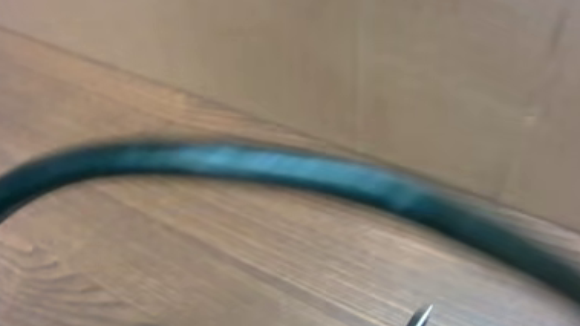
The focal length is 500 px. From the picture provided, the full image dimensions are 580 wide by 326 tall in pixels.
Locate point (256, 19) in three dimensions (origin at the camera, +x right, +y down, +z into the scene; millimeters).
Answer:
(-32, -134, 472)

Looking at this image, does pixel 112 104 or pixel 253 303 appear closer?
pixel 253 303

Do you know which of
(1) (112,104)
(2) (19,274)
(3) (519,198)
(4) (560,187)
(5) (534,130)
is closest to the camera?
(5) (534,130)

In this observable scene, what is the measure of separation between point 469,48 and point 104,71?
505mm

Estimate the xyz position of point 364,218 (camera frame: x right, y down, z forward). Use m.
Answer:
(0.073, 0.055, 0.489)

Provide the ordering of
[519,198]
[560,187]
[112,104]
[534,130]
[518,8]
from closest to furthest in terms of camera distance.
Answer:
1. [518,8]
2. [534,130]
3. [560,187]
4. [519,198]
5. [112,104]

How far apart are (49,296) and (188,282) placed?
14.5 cm

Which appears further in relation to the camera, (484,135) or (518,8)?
(484,135)

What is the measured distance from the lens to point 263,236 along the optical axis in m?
0.491

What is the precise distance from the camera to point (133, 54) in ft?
2.101

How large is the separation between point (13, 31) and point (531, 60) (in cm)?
76.6

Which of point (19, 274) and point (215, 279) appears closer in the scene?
point (215, 279)

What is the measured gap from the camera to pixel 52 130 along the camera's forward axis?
2.072ft

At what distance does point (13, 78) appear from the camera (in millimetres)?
714

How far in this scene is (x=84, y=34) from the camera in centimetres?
67.0

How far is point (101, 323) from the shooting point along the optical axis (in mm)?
454

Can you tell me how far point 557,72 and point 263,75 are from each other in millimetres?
277

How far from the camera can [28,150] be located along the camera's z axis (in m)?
0.616

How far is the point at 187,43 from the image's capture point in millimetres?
559

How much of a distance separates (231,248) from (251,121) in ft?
0.556

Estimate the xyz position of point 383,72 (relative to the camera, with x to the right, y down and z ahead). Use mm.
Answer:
(80, -77, 437)

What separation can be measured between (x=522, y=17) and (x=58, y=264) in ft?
1.549

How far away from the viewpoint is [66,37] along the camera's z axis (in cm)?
70.6
